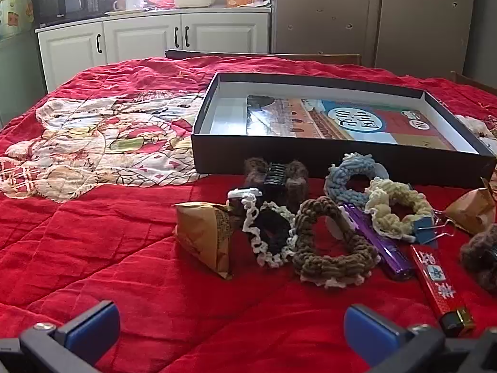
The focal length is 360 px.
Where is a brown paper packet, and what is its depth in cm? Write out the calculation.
Pixel: (204, 229)
Opposite edges: (176, 236), (229, 241)
Apparent span = sqrt((229 - 176)**2 + (241 - 236)**2) = 53 px
Actual span ~ 3.5 cm
Depth = focal length * actual span / apparent span = 360 * 3.5 / 53 = 23.8 cm
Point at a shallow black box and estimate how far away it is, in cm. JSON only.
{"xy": [219, 154], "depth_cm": 31.8}
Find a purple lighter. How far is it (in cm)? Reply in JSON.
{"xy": [397, 266], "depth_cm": 22.5}
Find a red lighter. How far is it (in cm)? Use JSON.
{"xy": [455, 320], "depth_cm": 18.2}
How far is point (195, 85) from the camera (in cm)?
54.7
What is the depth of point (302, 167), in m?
0.29
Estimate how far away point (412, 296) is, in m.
0.21
